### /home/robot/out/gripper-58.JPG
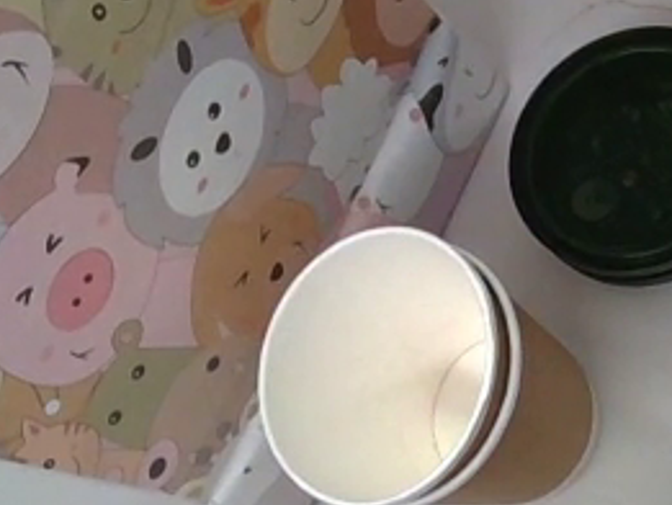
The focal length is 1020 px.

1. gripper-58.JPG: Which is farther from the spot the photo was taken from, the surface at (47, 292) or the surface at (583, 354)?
the surface at (583, 354)
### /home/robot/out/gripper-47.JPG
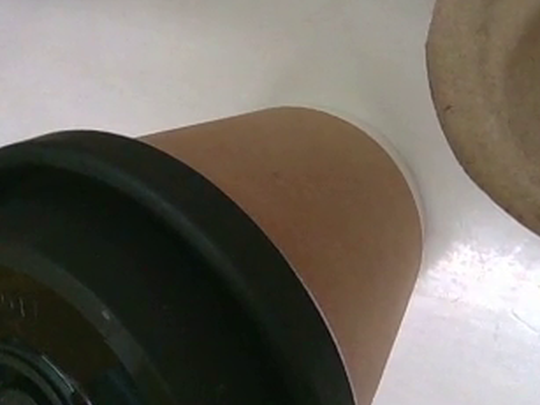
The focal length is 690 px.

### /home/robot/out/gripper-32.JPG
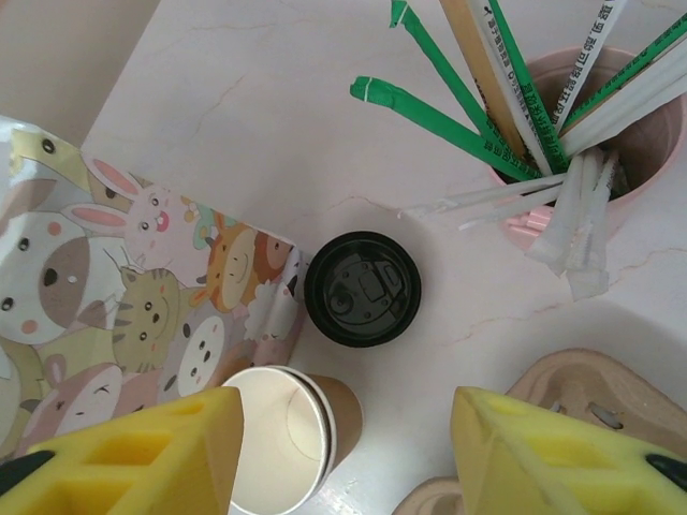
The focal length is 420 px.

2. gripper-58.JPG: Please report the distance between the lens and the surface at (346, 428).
0.341 m
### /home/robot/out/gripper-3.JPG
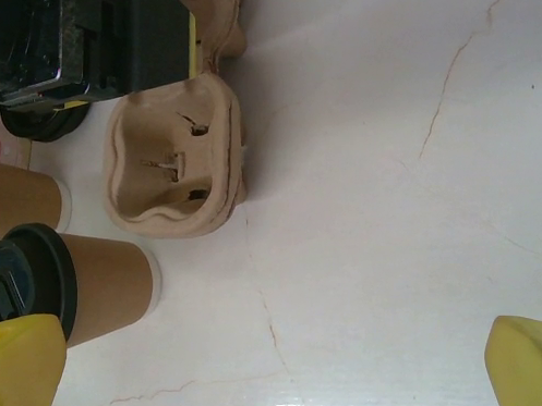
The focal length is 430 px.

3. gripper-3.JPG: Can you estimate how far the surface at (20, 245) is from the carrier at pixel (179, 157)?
0.116 m
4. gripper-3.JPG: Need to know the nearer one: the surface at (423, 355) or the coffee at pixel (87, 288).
the surface at (423, 355)
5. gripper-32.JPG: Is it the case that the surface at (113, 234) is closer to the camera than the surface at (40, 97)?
yes
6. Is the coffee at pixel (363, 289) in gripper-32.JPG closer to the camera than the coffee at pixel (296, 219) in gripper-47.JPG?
no
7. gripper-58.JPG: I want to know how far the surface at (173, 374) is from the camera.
0.347 m
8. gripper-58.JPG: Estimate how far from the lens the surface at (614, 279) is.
0.352 m
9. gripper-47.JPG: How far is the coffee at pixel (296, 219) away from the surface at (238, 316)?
0.026 m
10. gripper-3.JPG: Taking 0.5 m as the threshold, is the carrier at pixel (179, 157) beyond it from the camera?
no
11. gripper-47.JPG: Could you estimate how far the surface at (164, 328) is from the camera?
0.087 m
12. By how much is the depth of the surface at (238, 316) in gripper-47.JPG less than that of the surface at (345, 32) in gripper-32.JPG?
0.338 m
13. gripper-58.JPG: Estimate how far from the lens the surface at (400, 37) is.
0.383 m
